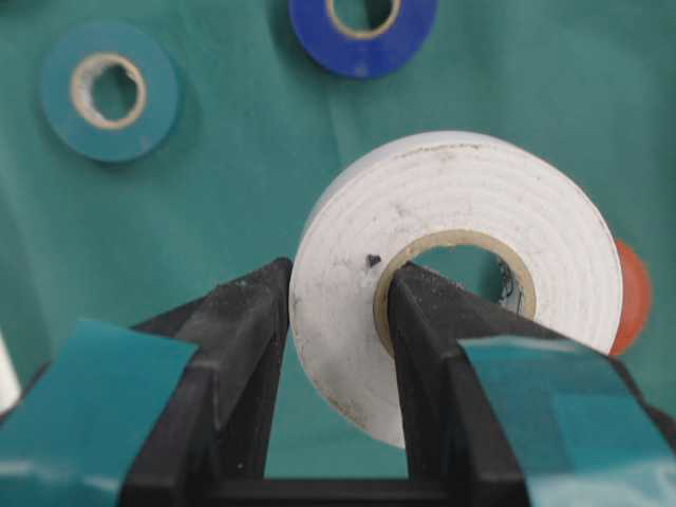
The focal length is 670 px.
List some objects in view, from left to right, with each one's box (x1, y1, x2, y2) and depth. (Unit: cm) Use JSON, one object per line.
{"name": "blue tape roll", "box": [41, 21, 179, 162], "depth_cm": 35.2}
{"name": "blue tape roll", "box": [288, 0, 437, 78], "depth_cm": 34.7}

